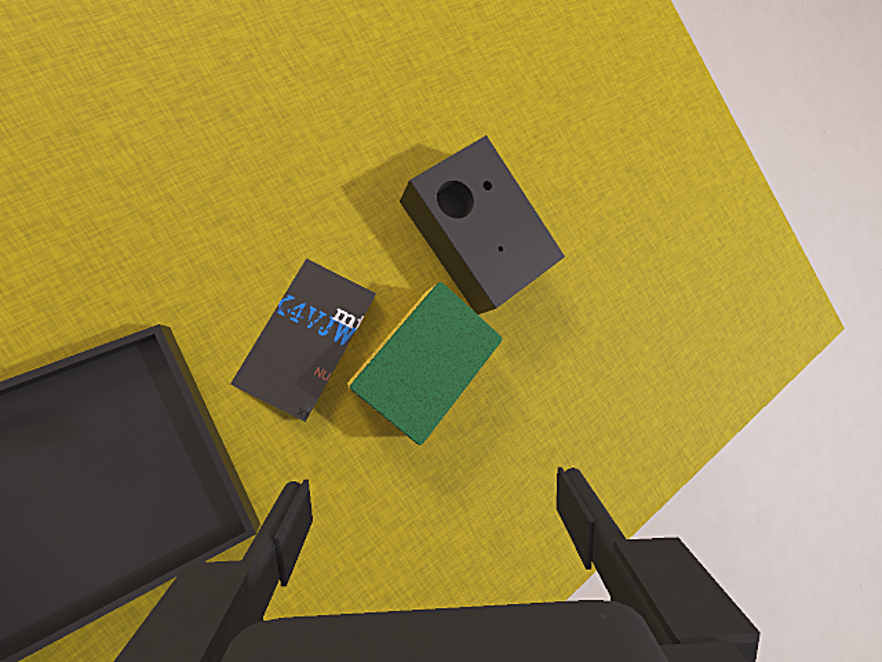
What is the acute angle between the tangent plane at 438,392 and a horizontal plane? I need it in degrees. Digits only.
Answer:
0
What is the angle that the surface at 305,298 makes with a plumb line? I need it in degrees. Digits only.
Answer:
78
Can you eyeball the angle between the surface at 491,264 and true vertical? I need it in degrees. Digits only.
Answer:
90
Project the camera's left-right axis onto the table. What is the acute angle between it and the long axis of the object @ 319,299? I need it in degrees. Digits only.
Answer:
63
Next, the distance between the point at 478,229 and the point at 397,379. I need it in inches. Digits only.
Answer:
5
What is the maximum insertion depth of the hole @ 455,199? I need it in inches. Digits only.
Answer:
1
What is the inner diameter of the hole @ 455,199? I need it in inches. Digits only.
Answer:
1
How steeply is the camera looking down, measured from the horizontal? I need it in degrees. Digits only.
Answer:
73
